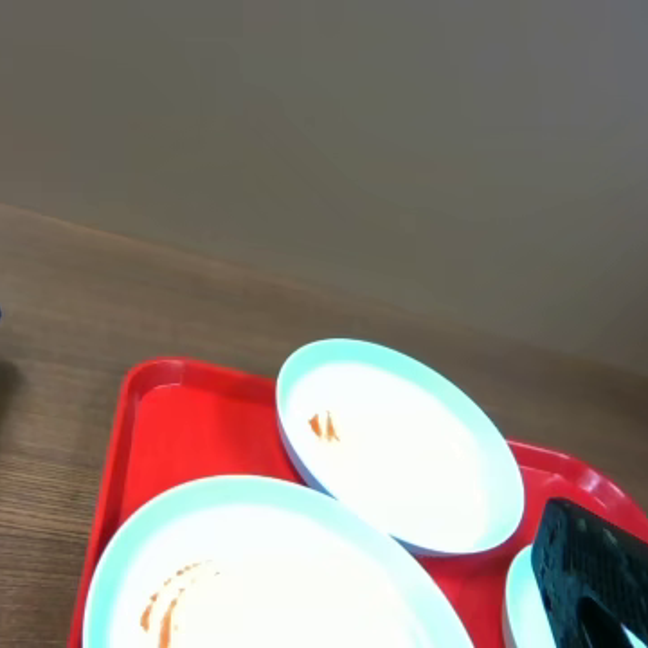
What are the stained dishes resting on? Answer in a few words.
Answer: a red tray
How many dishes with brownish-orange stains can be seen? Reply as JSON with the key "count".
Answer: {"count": 2}
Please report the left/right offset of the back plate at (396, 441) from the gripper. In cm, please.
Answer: right 11.4 cm
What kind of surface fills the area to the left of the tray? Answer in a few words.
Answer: a brown wood-grain surface
